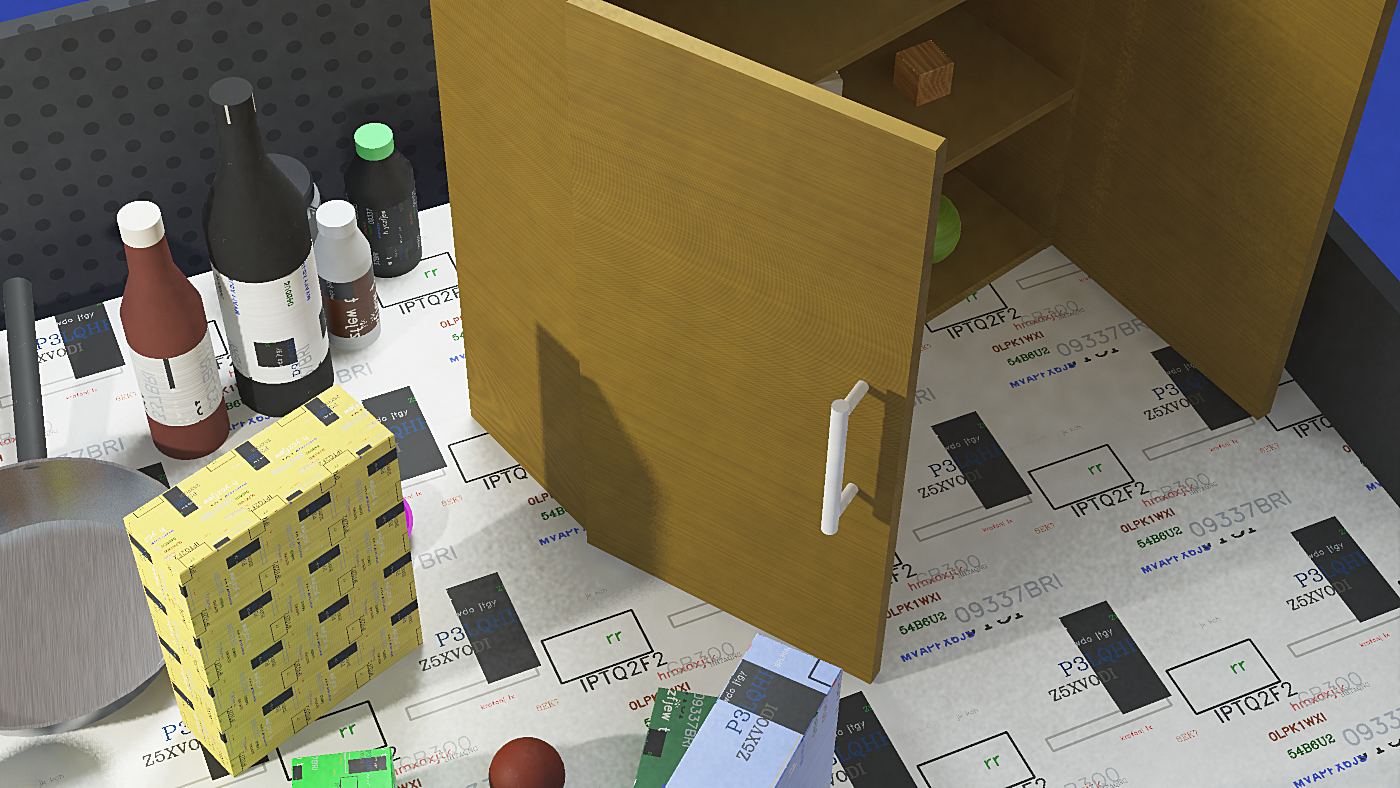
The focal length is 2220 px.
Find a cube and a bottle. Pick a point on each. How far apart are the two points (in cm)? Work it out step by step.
Cube: pixel (923, 73), depth ≈ 170.0 cm
Bottle: pixel (263, 265), depth ≈ 161.3 cm
Gap across the image ≈ 51.1 cm
Depth gap = 170.0 − 161.3 = 8.7 cm
Straight-line distance = √(gap across the image² + depth gap²) = √(51.1² + 8.7²) = 51.8 cm
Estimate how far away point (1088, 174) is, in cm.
178.5
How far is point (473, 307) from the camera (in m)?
1.630
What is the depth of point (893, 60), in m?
1.760
